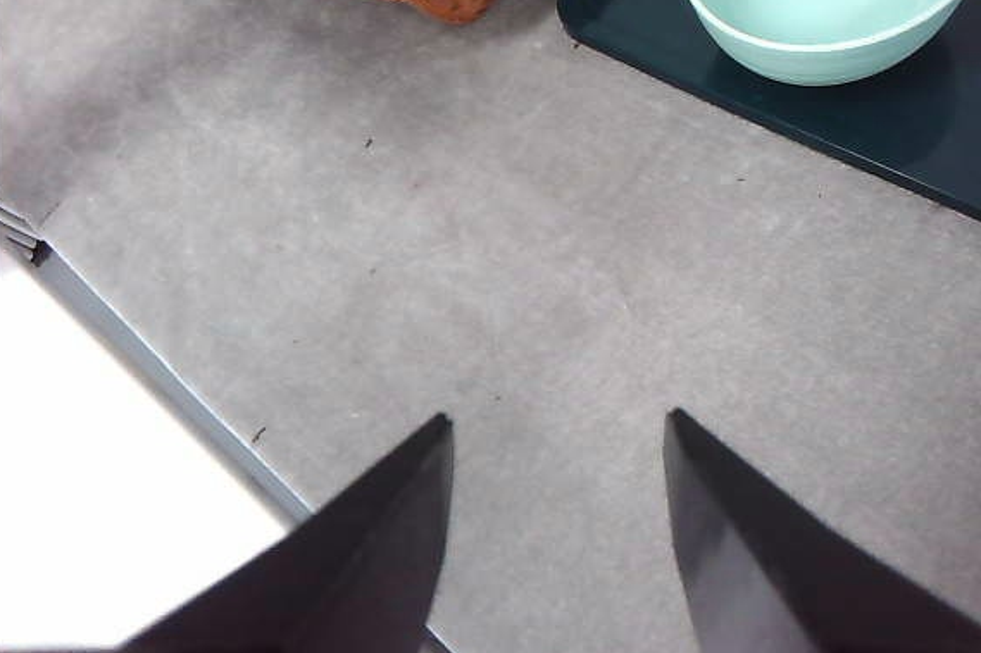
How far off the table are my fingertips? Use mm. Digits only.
190

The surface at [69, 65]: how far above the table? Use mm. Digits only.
0

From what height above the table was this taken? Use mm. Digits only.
310

